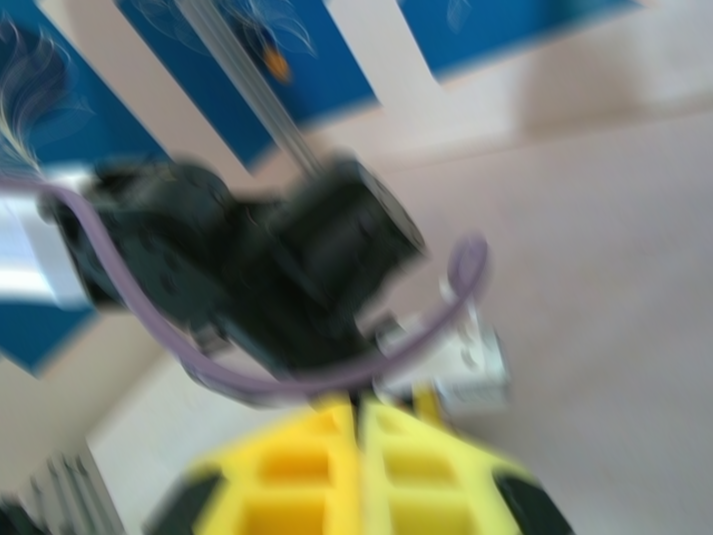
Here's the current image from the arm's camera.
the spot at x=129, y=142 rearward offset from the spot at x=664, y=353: 18.1 inches
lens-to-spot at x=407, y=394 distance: 10.8 inches
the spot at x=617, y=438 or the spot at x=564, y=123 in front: the spot at x=617, y=438
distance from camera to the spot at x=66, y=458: 28.1 inches
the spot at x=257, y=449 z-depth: 2.8 inches
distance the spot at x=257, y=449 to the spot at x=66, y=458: 33.1 inches
